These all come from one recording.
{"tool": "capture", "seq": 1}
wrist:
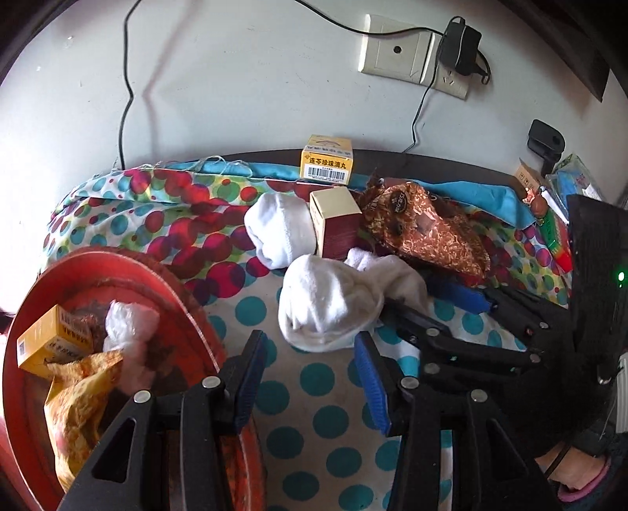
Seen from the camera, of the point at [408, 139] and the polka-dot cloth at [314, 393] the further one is the point at [408, 139].
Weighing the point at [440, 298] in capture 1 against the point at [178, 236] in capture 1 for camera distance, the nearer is the point at [440, 298] in capture 1.
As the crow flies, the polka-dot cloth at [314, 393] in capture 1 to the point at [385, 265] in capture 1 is 10.1 centimetres.
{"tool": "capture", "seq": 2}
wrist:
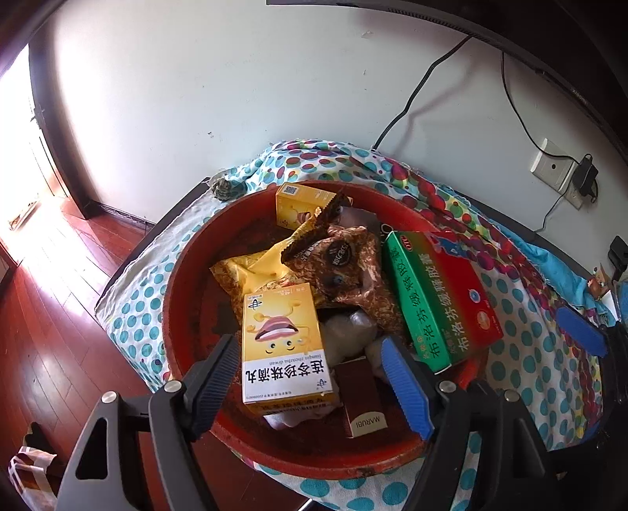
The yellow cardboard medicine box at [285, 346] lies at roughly 13.9 centimetres from the camera.
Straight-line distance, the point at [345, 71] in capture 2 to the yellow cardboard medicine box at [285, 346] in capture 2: 44.5 centimetres.
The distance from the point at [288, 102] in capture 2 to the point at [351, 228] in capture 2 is 38.1 centimetres.
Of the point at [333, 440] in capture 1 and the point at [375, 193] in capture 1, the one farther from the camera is the point at [375, 193] in capture 1.
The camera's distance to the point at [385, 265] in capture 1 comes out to 16.2 centimetres.
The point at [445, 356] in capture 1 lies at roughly 9.9 centimetres from the camera.
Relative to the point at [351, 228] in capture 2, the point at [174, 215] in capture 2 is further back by 33.9 centimetres.
